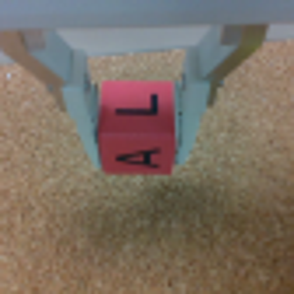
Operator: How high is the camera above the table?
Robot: It's 0.202 metres up.
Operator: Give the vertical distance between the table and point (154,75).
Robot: It's 0.000 metres up.
